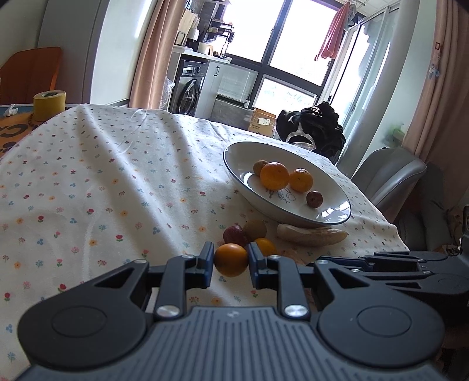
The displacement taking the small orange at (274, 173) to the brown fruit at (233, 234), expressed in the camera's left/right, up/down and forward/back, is 2 inches to the left, 3 inches down and 4 inches back.
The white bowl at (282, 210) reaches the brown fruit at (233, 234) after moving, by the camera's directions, 2 inches to the left, 1 inch down and 1 inch back.
